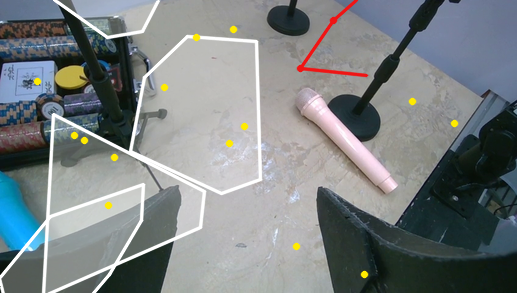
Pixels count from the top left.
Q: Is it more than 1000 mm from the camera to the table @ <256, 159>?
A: No.
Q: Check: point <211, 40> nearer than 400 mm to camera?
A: No.
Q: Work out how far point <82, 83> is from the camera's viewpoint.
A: 433 mm.
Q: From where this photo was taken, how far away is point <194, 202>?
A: 382 mm.
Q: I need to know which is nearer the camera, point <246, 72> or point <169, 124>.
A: Point <169, 124>.
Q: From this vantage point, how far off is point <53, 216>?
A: 341 mm.
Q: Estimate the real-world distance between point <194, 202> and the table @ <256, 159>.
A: 122 mm.
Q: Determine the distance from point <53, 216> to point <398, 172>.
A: 540 mm.
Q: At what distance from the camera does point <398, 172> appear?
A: 473 mm.
